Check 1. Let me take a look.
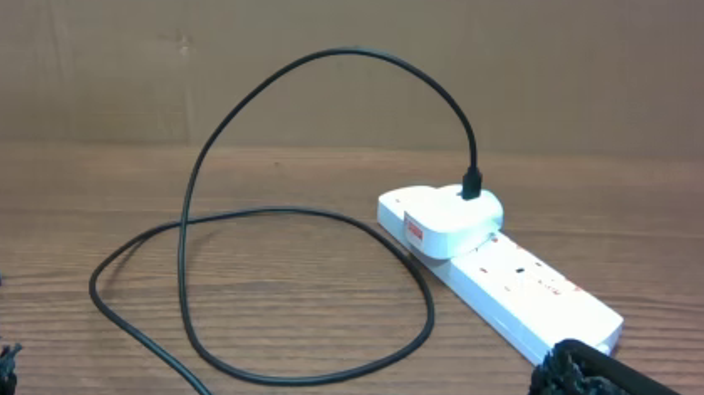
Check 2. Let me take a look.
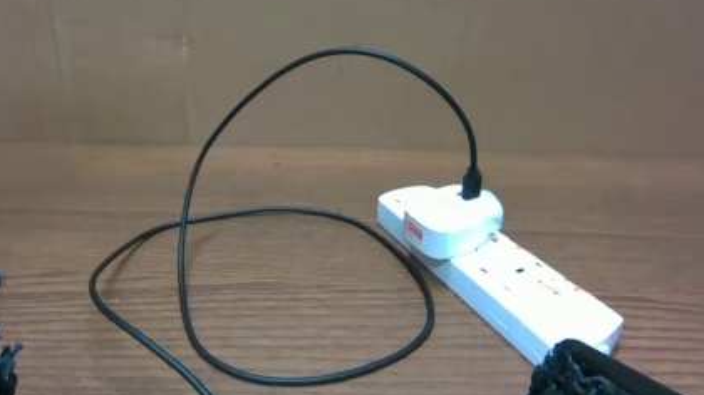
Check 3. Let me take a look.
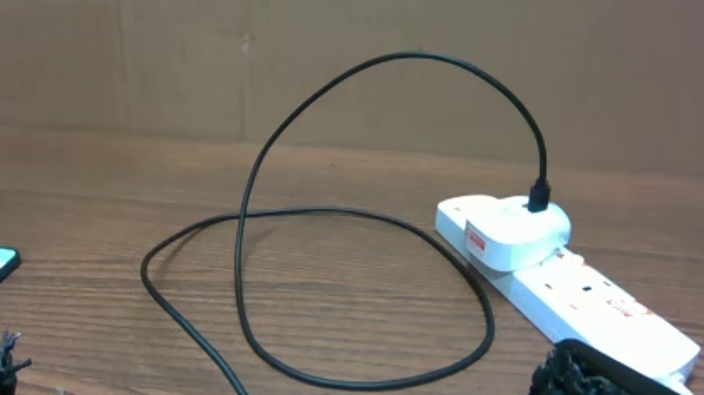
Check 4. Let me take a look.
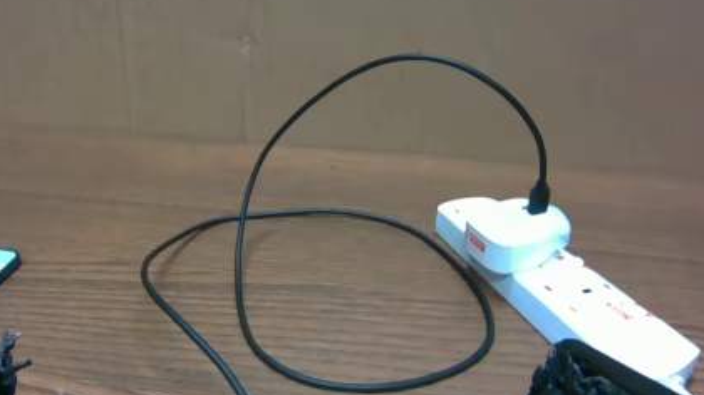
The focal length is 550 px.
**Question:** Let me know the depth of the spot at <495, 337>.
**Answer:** 37.8 centimeters

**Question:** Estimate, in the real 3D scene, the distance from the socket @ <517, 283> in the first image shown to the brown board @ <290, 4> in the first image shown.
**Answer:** 36.2 centimeters

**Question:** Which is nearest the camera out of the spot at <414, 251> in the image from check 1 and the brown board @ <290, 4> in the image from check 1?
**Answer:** The spot at <414, 251> in the image from check 1

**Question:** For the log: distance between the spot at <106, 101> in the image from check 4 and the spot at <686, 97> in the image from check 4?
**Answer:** 64.2 centimeters

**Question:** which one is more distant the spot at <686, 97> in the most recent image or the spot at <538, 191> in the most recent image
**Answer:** The spot at <686, 97> in the most recent image

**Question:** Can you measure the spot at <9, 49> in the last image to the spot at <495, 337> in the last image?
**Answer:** 62.9 centimeters

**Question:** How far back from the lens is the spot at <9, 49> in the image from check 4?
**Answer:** 61.4 centimeters

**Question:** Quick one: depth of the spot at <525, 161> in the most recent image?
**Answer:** 63.2 centimeters

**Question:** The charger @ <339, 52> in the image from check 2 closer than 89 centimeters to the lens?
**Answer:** Yes

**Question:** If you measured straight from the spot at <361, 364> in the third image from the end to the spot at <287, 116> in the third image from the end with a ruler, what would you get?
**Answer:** 34.7 centimeters

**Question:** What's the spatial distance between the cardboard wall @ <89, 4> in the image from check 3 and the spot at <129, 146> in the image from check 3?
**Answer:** 17.0 centimeters

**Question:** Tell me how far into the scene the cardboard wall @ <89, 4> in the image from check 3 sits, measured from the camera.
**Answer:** 58.2 centimeters

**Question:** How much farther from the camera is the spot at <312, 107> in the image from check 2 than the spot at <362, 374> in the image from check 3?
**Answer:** 27.6 centimeters

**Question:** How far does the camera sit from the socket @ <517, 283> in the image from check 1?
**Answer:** 38.3 centimeters

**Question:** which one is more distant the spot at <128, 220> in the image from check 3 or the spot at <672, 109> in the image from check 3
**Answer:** The spot at <672, 109> in the image from check 3

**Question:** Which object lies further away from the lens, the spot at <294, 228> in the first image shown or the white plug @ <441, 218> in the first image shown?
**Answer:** The spot at <294, 228> in the first image shown

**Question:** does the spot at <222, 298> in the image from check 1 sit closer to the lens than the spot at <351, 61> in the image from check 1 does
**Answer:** Yes

